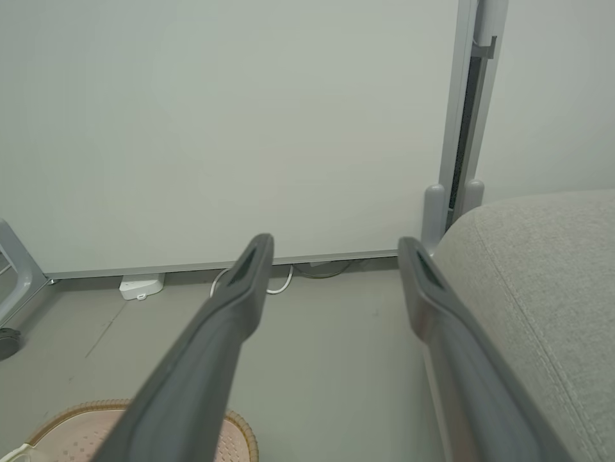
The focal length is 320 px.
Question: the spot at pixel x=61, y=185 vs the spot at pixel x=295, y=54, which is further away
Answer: the spot at pixel x=61, y=185

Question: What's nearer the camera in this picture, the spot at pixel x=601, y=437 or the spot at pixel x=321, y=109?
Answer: the spot at pixel x=601, y=437

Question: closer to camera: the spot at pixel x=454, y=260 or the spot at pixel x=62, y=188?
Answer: the spot at pixel x=454, y=260

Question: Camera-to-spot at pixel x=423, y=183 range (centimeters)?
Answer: approx. 60.1 cm

